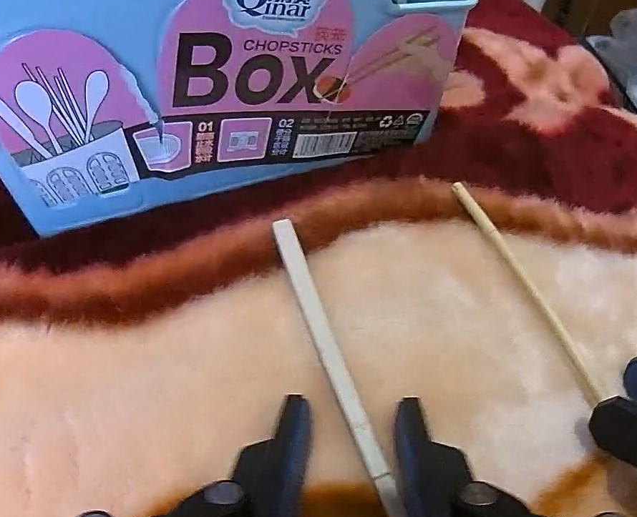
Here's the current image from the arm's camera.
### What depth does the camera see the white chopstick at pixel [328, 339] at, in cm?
I'd estimate 13 cm.

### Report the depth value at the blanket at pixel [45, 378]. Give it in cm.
12 cm.

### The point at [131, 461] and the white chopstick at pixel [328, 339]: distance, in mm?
69 mm or so.

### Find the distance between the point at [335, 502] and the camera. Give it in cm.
11 cm.

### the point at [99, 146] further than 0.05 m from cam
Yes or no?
Yes

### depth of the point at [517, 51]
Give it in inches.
10 in.

